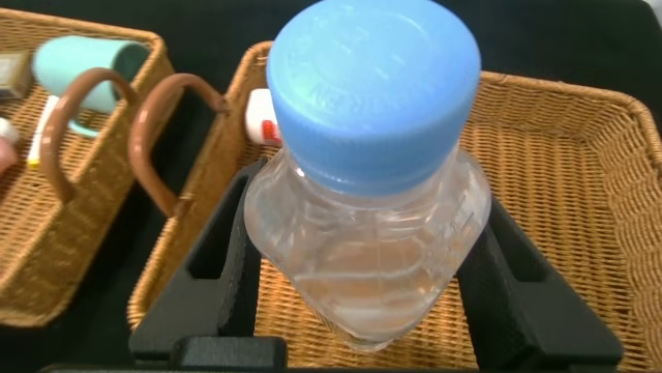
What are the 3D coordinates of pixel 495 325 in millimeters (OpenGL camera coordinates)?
(45, -36, -89)

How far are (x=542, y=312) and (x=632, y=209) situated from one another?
329mm

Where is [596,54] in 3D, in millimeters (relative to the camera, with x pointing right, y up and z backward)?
(355, 180, -441)

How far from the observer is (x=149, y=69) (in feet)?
1.119

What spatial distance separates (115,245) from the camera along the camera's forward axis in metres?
0.319

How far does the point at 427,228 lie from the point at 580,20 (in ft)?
1.880

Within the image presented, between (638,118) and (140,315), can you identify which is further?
(638,118)

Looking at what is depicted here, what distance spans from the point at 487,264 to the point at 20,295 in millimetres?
321

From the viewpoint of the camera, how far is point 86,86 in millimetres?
241

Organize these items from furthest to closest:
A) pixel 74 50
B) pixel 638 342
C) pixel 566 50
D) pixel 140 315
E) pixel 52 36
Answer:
pixel 566 50
pixel 52 36
pixel 74 50
pixel 638 342
pixel 140 315

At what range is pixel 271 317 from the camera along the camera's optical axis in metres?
0.285

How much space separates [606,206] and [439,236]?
14.10 inches

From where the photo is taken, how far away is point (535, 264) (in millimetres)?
91

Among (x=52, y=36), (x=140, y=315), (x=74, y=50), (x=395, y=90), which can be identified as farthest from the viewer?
(x=52, y=36)

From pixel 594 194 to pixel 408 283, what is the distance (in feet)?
1.196

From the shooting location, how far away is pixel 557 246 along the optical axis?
0.320 metres

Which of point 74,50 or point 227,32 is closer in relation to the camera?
point 74,50

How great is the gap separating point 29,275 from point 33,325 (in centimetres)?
6.0

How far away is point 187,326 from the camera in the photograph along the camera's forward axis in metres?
0.075

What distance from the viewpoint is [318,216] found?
0.085 metres

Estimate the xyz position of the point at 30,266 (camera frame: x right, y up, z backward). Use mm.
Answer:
(-224, -57, -249)

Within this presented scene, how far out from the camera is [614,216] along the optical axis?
1.076ft

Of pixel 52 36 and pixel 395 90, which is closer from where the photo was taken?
pixel 395 90
